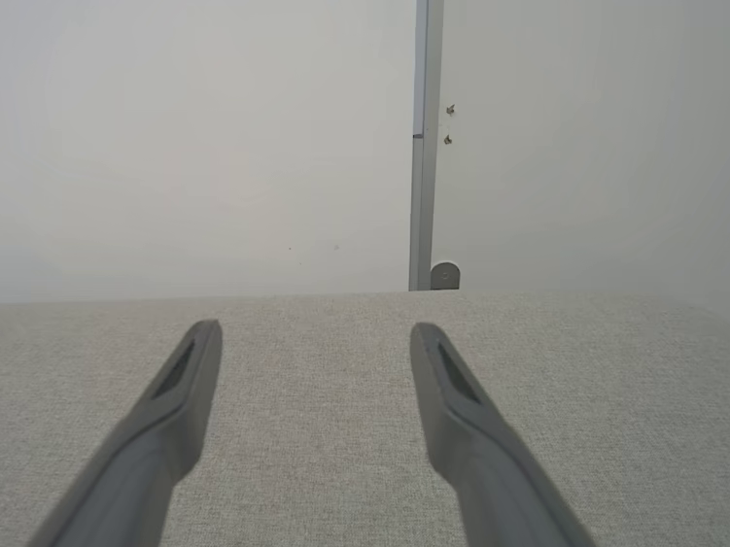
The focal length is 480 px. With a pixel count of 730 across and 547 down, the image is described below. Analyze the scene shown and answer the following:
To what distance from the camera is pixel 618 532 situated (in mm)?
246

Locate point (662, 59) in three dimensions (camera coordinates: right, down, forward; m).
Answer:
(0.386, -0.279, 0.652)

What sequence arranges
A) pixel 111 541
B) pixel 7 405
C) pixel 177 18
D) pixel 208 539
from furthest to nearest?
pixel 177 18 > pixel 7 405 > pixel 208 539 > pixel 111 541

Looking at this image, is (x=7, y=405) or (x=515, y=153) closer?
(x=7, y=405)

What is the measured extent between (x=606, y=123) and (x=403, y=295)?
437 millimetres

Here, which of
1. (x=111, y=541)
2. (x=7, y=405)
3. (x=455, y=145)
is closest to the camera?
(x=111, y=541)

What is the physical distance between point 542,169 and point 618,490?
0.529 meters

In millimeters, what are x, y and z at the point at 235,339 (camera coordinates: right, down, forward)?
(-104, 54, 380)

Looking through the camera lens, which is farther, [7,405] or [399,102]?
[399,102]

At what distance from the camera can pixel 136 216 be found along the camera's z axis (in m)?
0.633

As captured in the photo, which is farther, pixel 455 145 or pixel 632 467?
pixel 455 145

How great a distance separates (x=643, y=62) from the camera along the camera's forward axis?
0.652 m

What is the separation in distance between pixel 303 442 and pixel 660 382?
24.5 centimetres

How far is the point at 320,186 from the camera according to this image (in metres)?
0.631

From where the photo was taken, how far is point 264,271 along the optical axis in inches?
26.95

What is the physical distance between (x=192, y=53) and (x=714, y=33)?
26.09 inches

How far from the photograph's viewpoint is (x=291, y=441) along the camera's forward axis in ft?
0.936

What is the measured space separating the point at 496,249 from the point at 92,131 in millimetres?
599

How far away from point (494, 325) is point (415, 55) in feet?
1.131

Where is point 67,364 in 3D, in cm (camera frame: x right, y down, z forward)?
(-22.6, 7.0, 34.4)

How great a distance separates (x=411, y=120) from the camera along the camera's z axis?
0.601 meters

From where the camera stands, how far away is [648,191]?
2.415 feet

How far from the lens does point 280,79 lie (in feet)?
1.861
